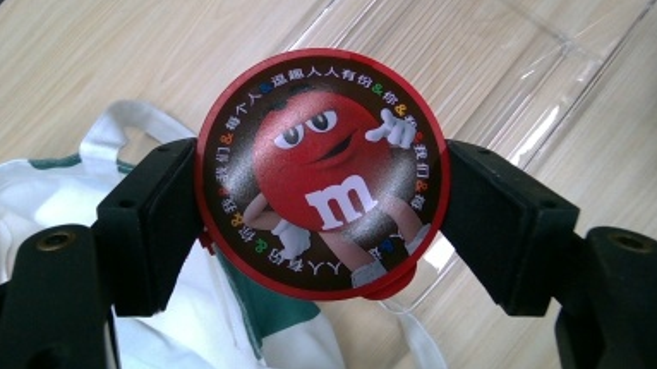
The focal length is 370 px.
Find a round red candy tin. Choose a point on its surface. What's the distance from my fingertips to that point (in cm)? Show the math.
Where the fingertips would meet: at (328, 171), depth ≈ 11.2 cm
Round red candy tin: at (323, 160), depth ≈ 9.2 cm
Ahead = object depth - fingertip depth = 9.2 - 11.2 = -2.0 cm
Right of the fingertips ≈ -0.3 cm
Down from the fingertips ≈ -0.3 cm
Distance = √(ahead² + right² + down²) = √((-2.0)² + (-0.3)² + (-0.3)²) = 2.0 cm
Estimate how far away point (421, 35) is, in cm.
30.9
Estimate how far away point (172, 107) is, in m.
0.316
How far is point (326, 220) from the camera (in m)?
0.090
